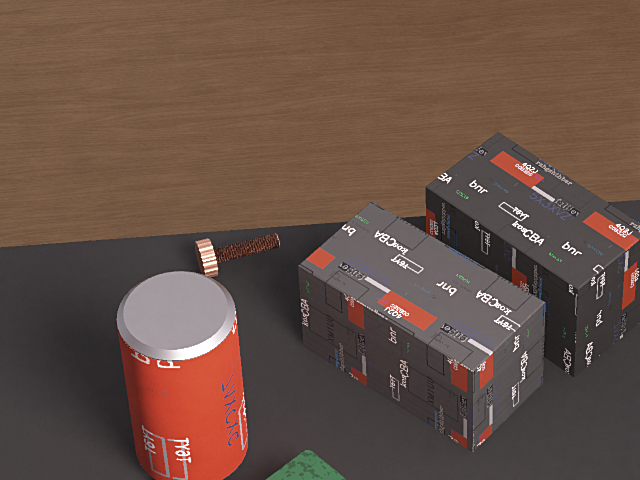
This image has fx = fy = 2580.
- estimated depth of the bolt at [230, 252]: 5.3 feet.
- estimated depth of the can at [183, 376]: 4.7 feet.
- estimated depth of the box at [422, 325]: 4.8 feet.
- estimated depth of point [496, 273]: 5.1 feet.
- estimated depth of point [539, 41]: 10.2 feet.
